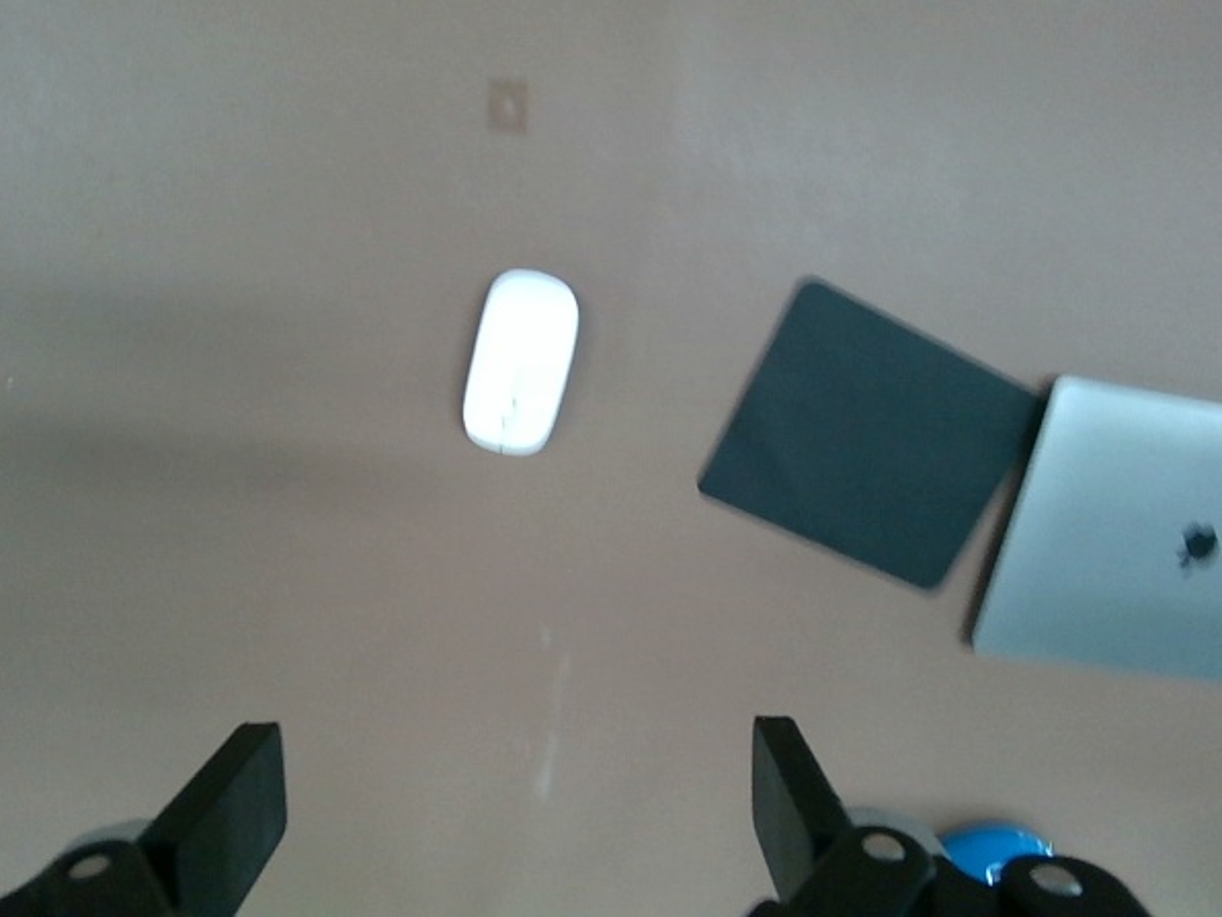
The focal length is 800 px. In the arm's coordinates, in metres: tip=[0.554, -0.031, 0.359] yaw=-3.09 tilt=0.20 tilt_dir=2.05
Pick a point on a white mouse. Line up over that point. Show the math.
White mouse: pixel (521, 357)
Going straight down, the gripper lands at: (508, 388)
Error right in the image ≈ 0.009 m
Error up in the image ≈ 0.019 m
Image right, in the arm's axes = (cos(yaw), sin(yaw)) = (cos(-3.09), sin(-3.09)) = (-0.999, -0.052)
Image up, in the arm's axes = (-sin(yaw), cos(yaw)) = (0.052, -0.999)
Move = error right × image right + error up × image up = 0.009 × (-0.999, -0.052) + 0.019 × (0.052, -0.999) = (-0.008, -0.019) m
New position = tip + move = (0.554, -0.031) + (-0.008, -0.019) = (0.546, -0.050) m
Distance to move = √((-0.008)² + (-0.019)²) = 0.021 m
Lined up before the move (within 0.02 m)? 0.021 ≥ 0.02, so no
